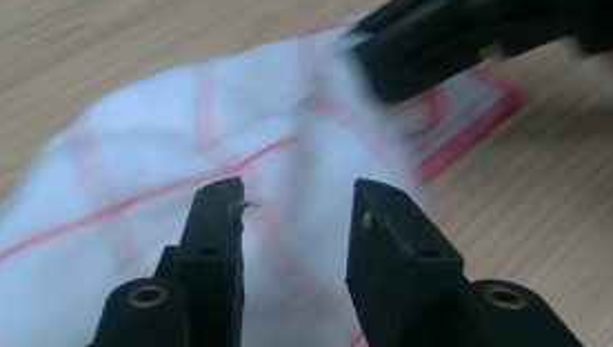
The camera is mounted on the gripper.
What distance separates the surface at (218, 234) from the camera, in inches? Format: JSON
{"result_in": 3.2}
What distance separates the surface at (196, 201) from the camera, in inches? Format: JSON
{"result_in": 3.6}
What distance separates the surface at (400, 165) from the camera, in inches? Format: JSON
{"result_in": 7.4}
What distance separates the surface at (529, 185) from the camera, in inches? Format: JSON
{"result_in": 7.6}
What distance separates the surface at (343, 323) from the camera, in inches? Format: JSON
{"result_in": 6.0}
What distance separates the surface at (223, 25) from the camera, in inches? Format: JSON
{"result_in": 9.7}
